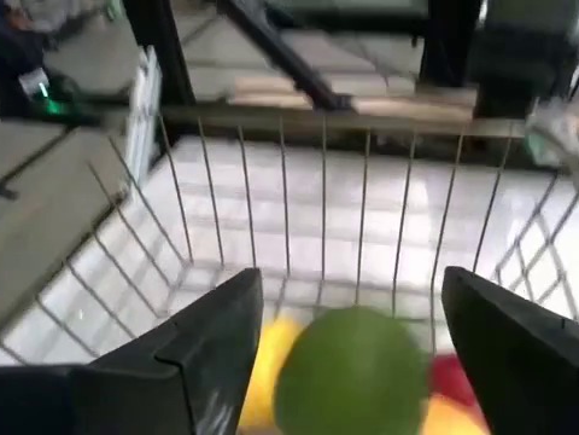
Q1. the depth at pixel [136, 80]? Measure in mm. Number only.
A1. 395

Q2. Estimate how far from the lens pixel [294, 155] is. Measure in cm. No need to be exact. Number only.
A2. 43

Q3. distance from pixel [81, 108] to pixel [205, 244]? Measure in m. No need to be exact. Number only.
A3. 0.28

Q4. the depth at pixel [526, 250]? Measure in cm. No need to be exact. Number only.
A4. 30

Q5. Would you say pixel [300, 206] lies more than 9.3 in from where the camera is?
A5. yep

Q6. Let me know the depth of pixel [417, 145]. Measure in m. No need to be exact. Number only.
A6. 0.40

